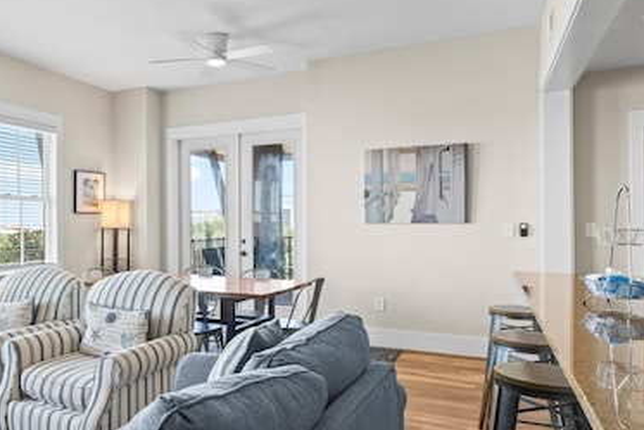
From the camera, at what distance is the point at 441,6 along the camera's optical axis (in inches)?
167

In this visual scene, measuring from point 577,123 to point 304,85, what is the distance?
2477mm

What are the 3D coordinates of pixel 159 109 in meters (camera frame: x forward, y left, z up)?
(6.19, 1.95, 1.26)

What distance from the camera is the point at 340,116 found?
5.35 m

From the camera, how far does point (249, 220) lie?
592 centimetres

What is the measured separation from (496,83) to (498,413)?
3.57 m

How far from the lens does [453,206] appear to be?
16.4 ft

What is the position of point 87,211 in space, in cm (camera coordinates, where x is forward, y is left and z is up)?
(558, 260, 4)

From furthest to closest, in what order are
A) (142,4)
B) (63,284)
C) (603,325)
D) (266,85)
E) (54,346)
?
(266,85), (142,4), (63,284), (54,346), (603,325)

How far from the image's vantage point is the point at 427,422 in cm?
330

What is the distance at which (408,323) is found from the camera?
16.8ft

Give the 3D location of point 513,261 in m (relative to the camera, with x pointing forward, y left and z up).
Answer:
(4.86, -1.58, -0.40)

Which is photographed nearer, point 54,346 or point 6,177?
point 54,346

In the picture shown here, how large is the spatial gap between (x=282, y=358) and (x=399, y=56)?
426 centimetres

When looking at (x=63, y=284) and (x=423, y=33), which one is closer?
(x=63, y=284)

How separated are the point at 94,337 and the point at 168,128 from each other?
3.81 meters

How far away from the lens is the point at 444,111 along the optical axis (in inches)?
199

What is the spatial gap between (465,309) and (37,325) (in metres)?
3.56

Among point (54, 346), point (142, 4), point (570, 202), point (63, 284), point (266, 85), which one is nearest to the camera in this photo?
point (54, 346)

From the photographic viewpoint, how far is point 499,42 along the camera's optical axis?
192 inches

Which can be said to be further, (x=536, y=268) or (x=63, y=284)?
(x=536, y=268)

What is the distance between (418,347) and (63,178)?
12.9ft

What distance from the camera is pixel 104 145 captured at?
19.5 feet
